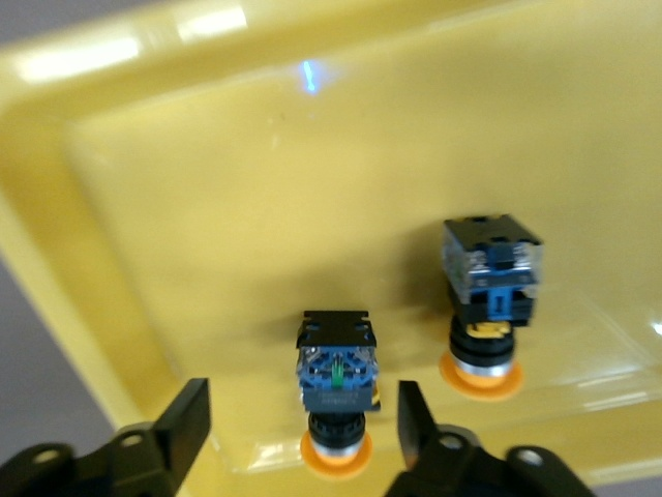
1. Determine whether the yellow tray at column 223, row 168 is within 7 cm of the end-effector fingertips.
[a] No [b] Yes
a
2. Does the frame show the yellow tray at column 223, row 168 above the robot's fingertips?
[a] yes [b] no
a
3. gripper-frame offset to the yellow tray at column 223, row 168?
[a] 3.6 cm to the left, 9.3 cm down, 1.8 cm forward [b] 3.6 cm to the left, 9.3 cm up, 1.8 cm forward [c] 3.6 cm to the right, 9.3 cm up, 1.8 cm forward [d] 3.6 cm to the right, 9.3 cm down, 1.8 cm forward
b
